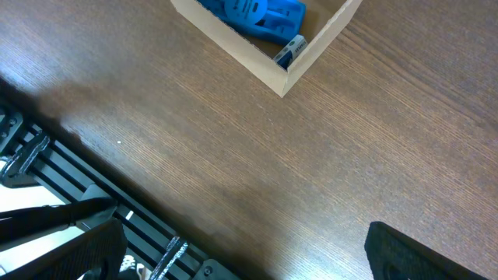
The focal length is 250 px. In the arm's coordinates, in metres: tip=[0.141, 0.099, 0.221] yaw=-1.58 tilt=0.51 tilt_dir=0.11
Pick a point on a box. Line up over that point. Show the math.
Box: pixel (254, 54)
Spot straight below the gripper: (259, 179)
Gap right in the image ≈ -0.004 m
Gap up in the image ≈ 0.137 m
Image right, in the arm's axes = (cos(yaw), sin(yaw)) = (cos(-1.58), sin(-1.58)) = (-0.009, -1.000)
Image up, in the arm's axes = (-sin(yaw), cos(yaw)) = (1.000, -0.009)
Move = gap right * image right + gap up * image up = -0.004 * (-0.009, -1.000) + 0.137 * (1.000, -0.009) = (0.137, 0.003) m
New position = tip + move = (0.141, 0.099) + (0.137, 0.003) = (0.278, 0.102) m
Length of the move = sqrt(0.137^2 + 0.003^2) = 0.137 m
Lined up to begin with (within 0.02 m)? 0.137 >= 0.02, so no
